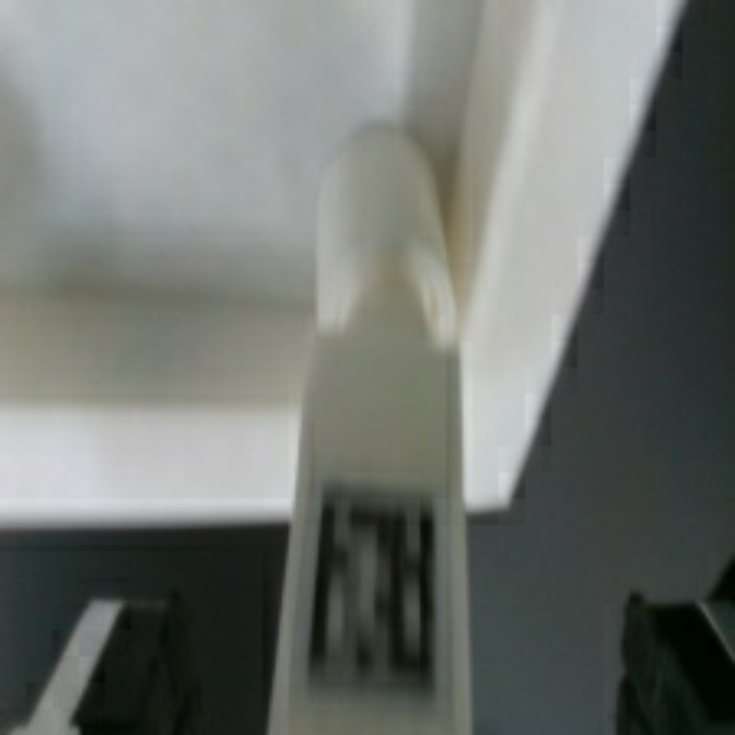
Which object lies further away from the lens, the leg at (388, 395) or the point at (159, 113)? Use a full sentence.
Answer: In this photo, of the leg at (388, 395) and the point at (159, 113), the more distant one is the point at (159, 113).
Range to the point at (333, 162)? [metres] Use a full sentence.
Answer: The camera sees the point at (333, 162) at a depth of 0.135 m.
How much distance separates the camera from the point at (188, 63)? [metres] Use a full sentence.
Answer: The estimated depth of the point at (188, 63) from the camera is 0.122 m.
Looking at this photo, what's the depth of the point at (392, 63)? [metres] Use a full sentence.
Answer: The camera is separated from the point at (392, 63) by 0.127 m.
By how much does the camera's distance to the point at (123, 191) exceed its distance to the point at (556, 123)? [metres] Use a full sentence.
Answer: From the camera, the point at (123, 191) is more distant than the point at (556, 123) by 0.027 m.
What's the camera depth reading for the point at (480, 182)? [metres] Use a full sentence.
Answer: From the viewpoint of this photo, the point at (480, 182) is 0.118 m away.
